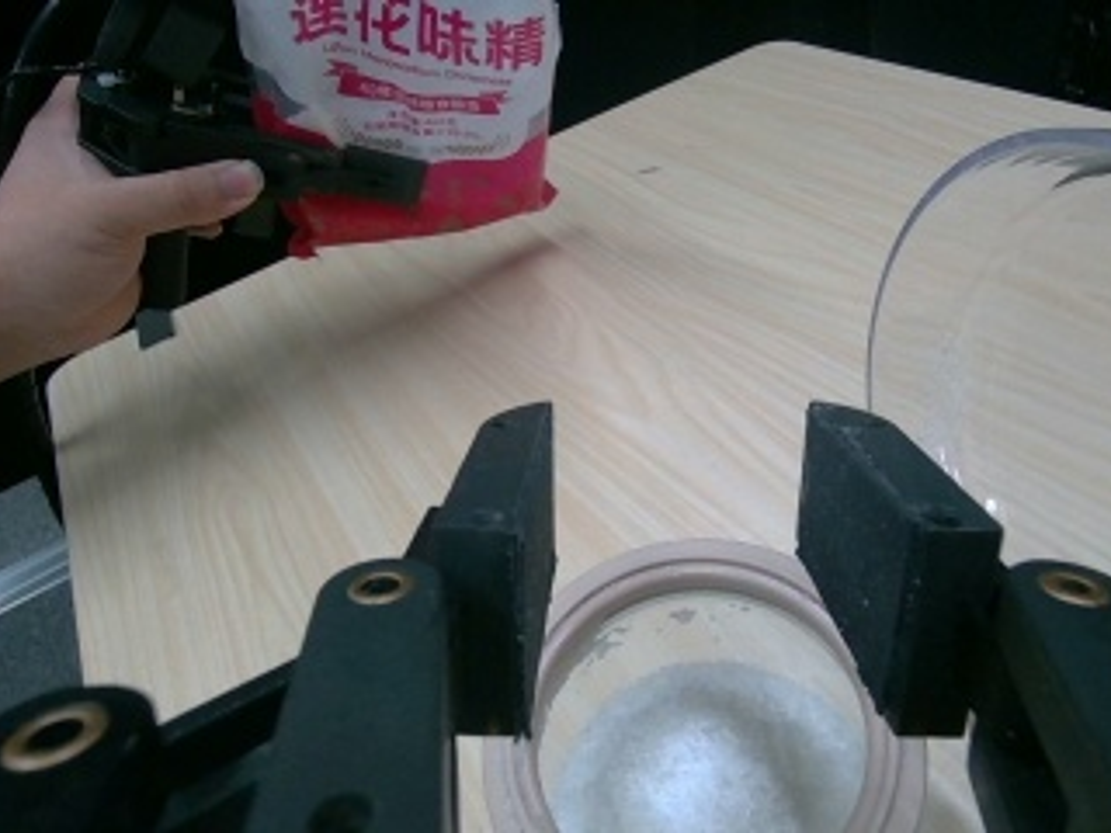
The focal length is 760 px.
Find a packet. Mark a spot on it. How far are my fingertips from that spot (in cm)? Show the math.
Where the fingertips would meet: at (672, 473), depth: about 11.2 cm
Packet: at (411, 78), depth: about 31.9 cm
Forward = object depth - fingertip depth = 31.9 - 11.2 = 20.7 cm
Right of the fingertips: about -9.4 cm
Down from the fingertips: about -15.3 cm
Straight-line distance = sqrt(forward^2 + right^2 + down^2) = sqrt(20.7^2 + (-9.4)^2 + (-15.3)^2) = 27.4 cm
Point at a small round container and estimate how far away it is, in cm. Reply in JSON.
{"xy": [709, 730], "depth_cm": 15.6}
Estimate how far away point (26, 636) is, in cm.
114.3
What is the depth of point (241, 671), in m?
0.27
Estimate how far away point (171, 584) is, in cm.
30.7
